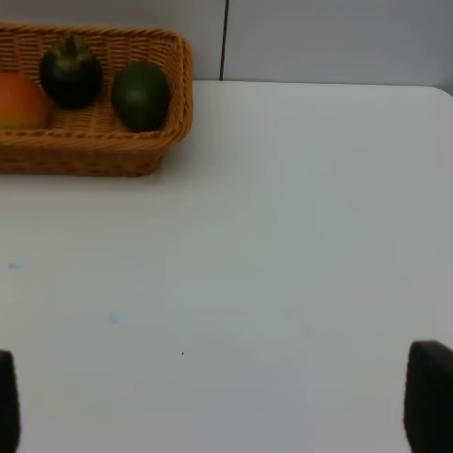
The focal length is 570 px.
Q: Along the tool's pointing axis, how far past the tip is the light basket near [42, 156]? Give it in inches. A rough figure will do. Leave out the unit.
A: 16
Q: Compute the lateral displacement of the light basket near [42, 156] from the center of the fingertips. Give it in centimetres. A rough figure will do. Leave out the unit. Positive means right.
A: -14
